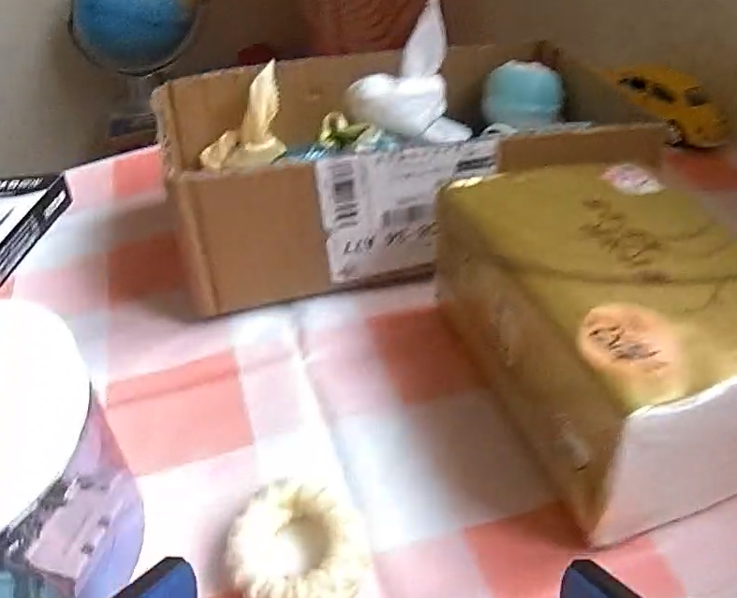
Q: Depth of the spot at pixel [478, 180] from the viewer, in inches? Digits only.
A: 10.2
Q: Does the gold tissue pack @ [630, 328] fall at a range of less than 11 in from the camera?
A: yes
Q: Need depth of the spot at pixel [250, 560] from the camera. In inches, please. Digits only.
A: 7.4
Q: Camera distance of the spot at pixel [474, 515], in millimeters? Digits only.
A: 209
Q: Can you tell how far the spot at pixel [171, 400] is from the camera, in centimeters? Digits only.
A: 26.2
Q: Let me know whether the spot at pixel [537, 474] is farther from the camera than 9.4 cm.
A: yes
